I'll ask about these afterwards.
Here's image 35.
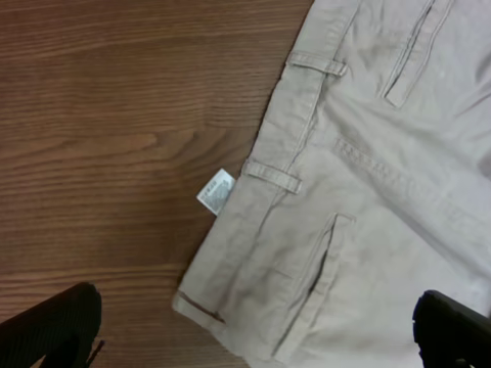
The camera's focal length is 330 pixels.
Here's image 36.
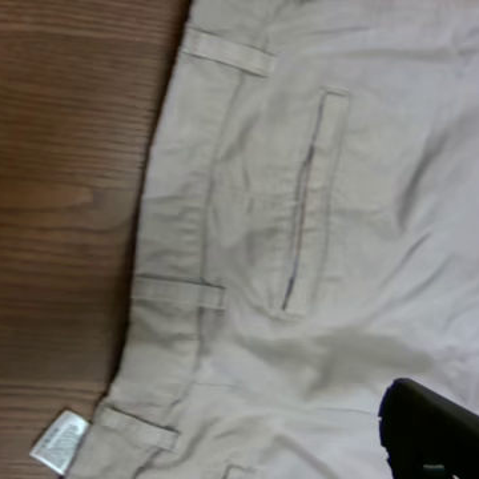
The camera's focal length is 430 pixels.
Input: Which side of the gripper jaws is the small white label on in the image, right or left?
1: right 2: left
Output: 2
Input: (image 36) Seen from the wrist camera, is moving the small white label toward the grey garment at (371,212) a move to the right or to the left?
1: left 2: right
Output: 2
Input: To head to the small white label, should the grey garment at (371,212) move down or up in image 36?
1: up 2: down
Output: 2
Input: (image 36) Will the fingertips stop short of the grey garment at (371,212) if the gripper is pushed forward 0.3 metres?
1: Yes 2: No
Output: 2
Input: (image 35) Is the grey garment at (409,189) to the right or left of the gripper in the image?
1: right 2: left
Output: 1
